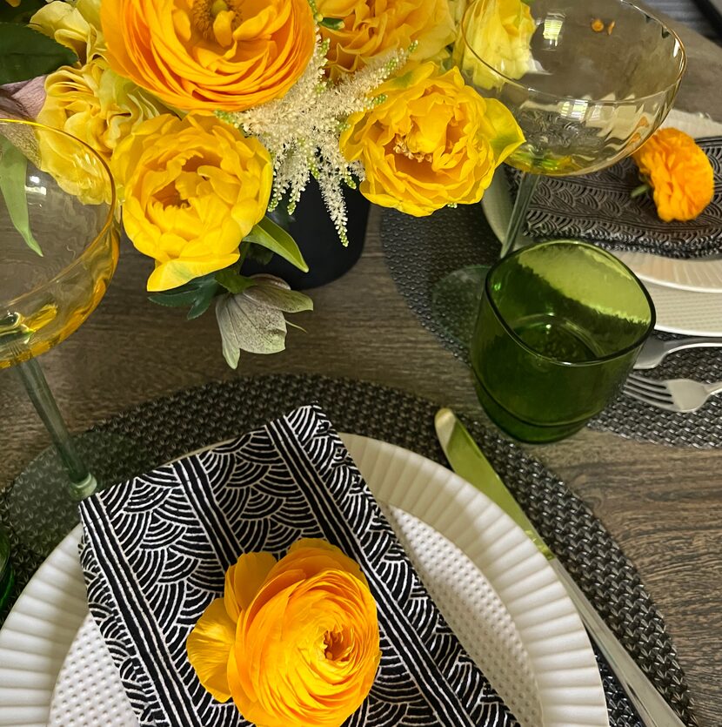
Can the hand, opened 20 cm, get around the green glass tumbler?
yes

Can the hand, opened 3 cm, get around the white astilbe flower located at <316, 130>?
no

Can the hand, opened 3 cm, get around the yellow ranunculus flower located at <429, 141>?
no

What's the overall length of the glass rim located at <550, 358>, in cm?
8.4

Let's figure out how wide the green glass stem located at <56, 428> is. Give it in cm.
0.8

